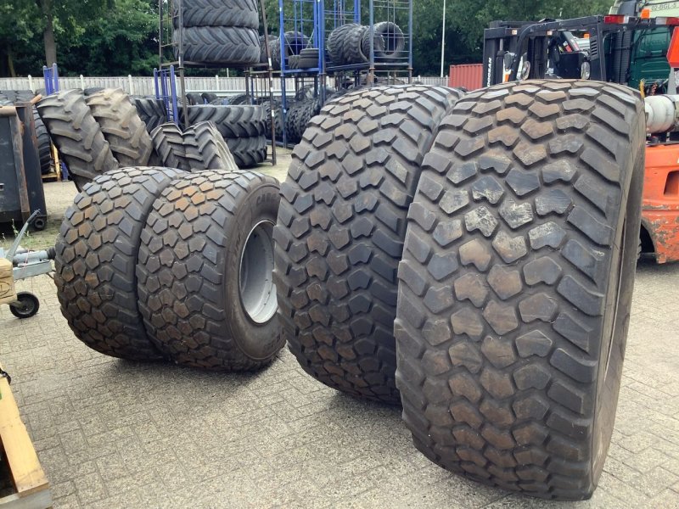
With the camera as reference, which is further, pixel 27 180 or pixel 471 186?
pixel 27 180

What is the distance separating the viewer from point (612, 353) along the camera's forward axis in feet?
9.51

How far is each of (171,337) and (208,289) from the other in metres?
0.39

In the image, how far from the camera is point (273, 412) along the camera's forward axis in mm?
3275

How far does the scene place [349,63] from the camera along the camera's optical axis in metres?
18.3

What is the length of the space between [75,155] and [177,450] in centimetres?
532

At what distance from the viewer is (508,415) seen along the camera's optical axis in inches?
78.9

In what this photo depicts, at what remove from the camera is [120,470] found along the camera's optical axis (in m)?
2.77

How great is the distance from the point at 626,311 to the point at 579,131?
4.28 ft

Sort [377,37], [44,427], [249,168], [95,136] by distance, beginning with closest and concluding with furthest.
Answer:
[44,427] → [95,136] → [249,168] → [377,37]

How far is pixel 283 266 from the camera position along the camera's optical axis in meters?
2.77

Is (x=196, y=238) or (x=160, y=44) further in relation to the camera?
(x=160, y=44)

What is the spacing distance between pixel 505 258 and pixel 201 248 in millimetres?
1840

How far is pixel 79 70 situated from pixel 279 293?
46027 mm

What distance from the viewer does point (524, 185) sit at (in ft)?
6.68

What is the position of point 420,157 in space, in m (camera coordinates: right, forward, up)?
(0.34, 2.56, 0.41)

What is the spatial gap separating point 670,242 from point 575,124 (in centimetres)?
425

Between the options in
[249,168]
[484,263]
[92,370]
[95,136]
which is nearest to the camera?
[484,263]

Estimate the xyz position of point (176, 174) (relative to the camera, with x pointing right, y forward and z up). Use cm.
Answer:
(-103, 379, 50)

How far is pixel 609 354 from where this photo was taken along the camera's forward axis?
2846 millimetres

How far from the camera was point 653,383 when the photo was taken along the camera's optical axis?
11.8ft

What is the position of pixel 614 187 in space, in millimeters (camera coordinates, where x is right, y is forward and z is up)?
(898, 1976, 221)

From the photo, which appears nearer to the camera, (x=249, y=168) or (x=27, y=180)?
(x=27, y=180)
